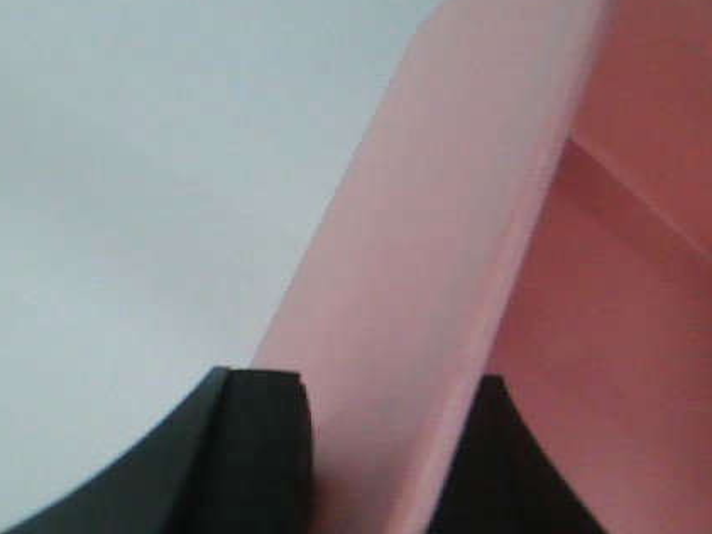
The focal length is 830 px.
Q: I'd like the distance from the camera to the surface at <274, 333>. (Unit: mm)
A: Around 317 mm.
Q: What is the distance between the camera and the surface at <222, 450> (mm)?
A: Around 96 mm.
Q: Is the surface at <635, 163> nearer the camera than the surface at <17, 276> is? True or false?
A: True.
Q: Give the 3D distance separating the surface at <222, 450> and the surface at <464, 298>. (Unit: mm)
A: Around 38 mm.
Q: I want to know how far the surface at <274, 333> is from the surface at <604, 436>. (Unit: mm)
A: Around 128 mm.
Q: I'd like the distance from the camera to the surface at <428, 362>. (Unit: mm)
A: Around 109 mm.
